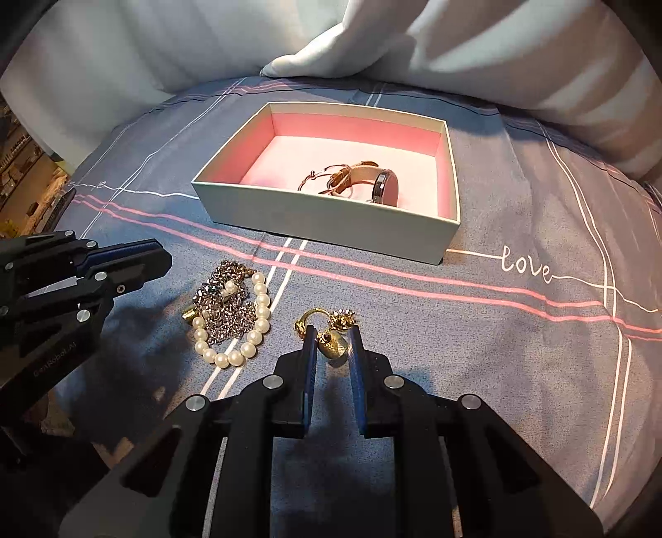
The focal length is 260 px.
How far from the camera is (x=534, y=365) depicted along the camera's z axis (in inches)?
4.90

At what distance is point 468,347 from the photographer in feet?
0.45

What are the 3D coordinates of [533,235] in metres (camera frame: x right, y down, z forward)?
(0.187, -0.030, 0.180)

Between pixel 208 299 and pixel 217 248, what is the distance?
0.05 metres

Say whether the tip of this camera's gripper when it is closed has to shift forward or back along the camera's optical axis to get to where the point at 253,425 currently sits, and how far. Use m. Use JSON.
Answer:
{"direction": "back", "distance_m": 0.073}

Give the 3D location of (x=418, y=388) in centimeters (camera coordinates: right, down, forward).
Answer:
(2.9, 4.0, 7.4)

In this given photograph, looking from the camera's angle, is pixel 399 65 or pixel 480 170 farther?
pixel 399 65

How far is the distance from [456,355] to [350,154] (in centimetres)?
21.5

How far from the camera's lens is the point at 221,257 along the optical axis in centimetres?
19.2

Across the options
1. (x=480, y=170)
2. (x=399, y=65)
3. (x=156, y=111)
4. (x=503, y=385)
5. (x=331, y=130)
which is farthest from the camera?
(x=156, y=111)

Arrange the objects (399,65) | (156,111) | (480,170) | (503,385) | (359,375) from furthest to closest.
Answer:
1. (156,111)
2. (399,65)
3. (480,170)
4. (503,385)
5. (359,375)

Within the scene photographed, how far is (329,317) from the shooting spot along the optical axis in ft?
0.53

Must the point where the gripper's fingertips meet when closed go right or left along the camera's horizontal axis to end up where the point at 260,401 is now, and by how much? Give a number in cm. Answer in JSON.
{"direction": "left", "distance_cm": 2.2}

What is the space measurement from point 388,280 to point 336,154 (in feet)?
0.51

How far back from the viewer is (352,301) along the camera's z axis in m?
0.17

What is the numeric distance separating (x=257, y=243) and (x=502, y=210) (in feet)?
0.71

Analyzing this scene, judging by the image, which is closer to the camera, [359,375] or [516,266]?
[359,375]

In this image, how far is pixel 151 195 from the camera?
0.25 metres

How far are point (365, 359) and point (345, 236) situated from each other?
0.346 feet

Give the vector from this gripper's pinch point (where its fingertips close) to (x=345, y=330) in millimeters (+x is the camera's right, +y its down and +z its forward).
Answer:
(8, 3, 27)

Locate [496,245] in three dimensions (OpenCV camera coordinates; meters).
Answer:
(0.137, -0.019, 0.178)

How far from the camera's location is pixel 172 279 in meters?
0.18

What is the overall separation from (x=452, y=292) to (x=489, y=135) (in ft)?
0.83

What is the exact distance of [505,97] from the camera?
10.41 inches

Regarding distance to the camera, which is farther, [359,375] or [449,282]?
[449,282]

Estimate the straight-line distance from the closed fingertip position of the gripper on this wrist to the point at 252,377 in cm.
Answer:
5.7

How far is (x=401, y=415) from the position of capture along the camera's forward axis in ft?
0.20
